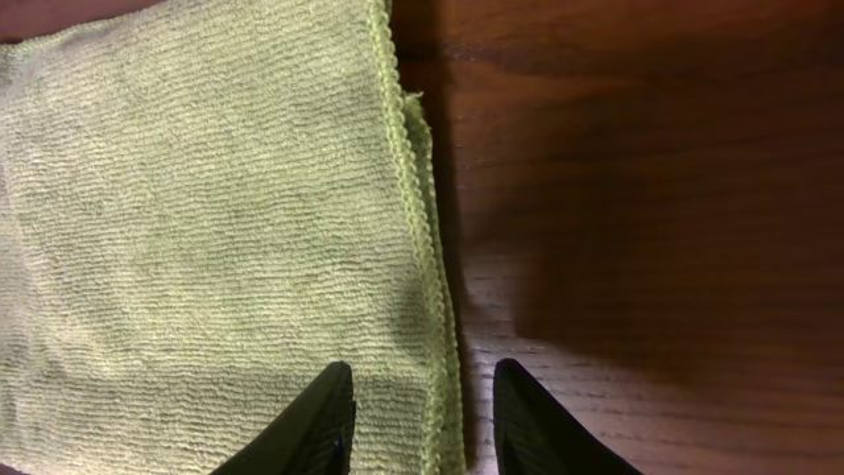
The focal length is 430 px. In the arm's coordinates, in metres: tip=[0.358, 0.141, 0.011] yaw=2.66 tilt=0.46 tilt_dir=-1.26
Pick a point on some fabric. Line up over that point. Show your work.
Fabric: at (220, 261)
Spot straight below the gripper: (439, 364)
Offset right in the picture ≈ -0.072 m
Offset up in the picture ≈ 0.022 m
Picture right, in the arm's axes = (cos(yaw), sin(yaw)) = (cos(2.66), sin(2.66)) = (-0.886, 0.463)
Picture up, in the arm's axes = (-sin(yaw), cos(yaw)) = (-0.463, -0.886)
Move = offset right * picture right + offset up * picture up = -0.072 * (-0.886, 0.463) + 0.022 * (-0.463, -0.886) = (0.054, -0.053) m
Goal = tip + move = (0.358, 0.141) + (0.054, -0.053) = (0.412, 0.088) m
Length of the move = sqrt(0.054^2 + (-0.053)^2) = 0.076 m
Already lined up (within 0.02 m)? 0.076 >= 0.02, so no
